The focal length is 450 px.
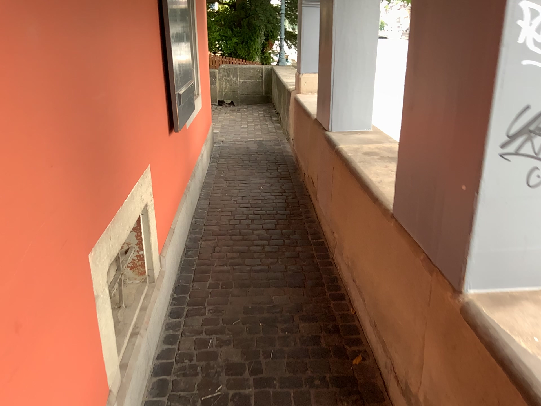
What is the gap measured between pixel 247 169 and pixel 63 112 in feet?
12.3

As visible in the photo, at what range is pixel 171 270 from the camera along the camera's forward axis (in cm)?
257

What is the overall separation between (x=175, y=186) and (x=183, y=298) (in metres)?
0.78

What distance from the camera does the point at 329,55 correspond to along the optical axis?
3148 millimetres

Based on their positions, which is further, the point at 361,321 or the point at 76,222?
the point at 361,321

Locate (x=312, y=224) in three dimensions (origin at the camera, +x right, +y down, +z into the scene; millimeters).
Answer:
(360, 161, 3459)

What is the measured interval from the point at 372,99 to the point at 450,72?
6.85ft

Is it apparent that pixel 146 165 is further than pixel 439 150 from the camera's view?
Yes

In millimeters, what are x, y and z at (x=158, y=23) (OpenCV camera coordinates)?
(-589, -985, 2463)

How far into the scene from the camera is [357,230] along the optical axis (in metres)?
2.25

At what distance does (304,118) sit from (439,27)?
3.08m

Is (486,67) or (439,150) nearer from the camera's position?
(486,67)

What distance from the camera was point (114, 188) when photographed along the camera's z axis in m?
1.57

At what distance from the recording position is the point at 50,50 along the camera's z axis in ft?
3.48

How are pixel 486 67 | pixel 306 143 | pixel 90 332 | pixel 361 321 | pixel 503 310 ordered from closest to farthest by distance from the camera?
pixel 486 67
pixel 503 310
pixel 90 332
pixel 361 321
pixel 306 143

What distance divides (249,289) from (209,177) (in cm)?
222

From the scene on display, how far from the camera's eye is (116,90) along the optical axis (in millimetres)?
1605

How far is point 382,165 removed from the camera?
2354mm

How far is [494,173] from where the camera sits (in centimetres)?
113

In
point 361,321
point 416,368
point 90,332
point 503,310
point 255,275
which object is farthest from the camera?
point 255,275

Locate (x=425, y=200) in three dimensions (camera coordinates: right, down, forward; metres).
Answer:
(0.51, -0.01, 1.44)

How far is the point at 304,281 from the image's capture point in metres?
2.66

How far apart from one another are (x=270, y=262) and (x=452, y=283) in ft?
5.58
